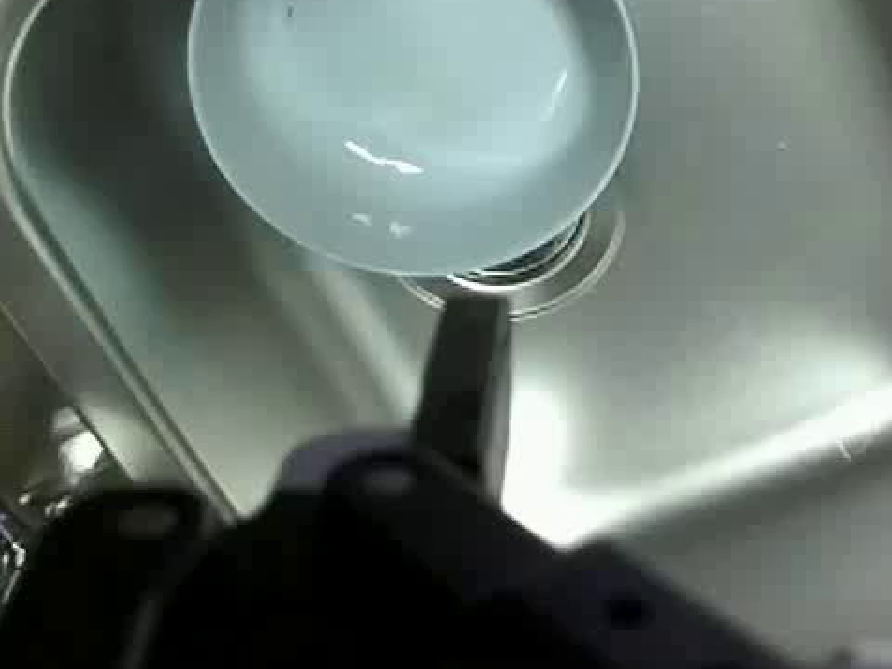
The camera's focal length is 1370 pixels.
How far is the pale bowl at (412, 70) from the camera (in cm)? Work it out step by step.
Physical size ~ 18.0 cm
Edges: (187, 69), (636, 69)
Size in pixels = 636 - 187 = 449 px
Distance from the camera = focal length * physical size / size in pixels = 1370 * 18.0 / 449 = 54.9 cm
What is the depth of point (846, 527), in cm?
69.6
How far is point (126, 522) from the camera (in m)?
0.11
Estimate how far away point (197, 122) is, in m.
0.55
